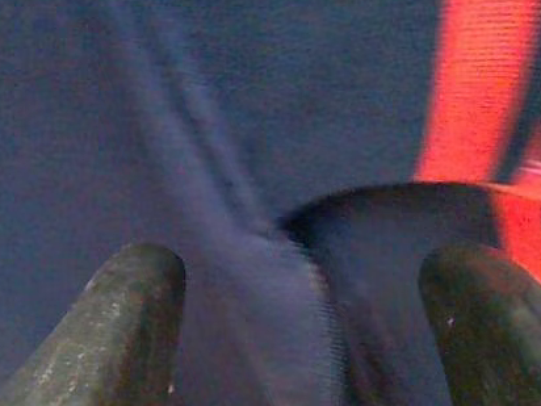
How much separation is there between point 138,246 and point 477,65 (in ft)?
0.214

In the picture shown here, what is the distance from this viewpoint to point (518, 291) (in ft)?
0.246

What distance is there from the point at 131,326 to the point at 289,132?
49 mm

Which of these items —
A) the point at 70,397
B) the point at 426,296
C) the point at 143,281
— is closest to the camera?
the point at 70,397

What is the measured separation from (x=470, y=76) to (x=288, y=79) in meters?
0.032

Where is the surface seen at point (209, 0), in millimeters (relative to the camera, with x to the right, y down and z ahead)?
(-10, -34, 91)

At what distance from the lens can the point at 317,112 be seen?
0.324 feet

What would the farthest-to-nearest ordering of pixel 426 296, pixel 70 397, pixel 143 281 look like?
pixel 426 296 > pixel 143 281 > pixel 70 397

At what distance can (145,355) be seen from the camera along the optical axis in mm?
68

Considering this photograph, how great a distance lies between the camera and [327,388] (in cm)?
13.1

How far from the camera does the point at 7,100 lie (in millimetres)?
116

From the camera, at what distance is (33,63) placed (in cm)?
10.9

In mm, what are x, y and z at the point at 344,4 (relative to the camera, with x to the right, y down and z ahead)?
(12, -33, 90)

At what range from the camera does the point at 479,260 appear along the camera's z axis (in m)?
0.085

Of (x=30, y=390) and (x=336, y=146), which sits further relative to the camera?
(x=336, y=146)

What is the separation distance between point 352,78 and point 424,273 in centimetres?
3.8

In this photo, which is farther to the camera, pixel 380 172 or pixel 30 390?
pixel 380 172

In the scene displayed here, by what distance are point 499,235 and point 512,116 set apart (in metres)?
0.034

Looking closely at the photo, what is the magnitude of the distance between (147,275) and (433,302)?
0.051 metres

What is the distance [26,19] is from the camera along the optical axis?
0.104 meters

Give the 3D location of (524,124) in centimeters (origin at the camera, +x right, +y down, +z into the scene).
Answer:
(4.7, -1.4, 9.9)

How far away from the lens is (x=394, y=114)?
0.097 meters

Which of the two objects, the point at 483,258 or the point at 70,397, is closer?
the point at 70,397
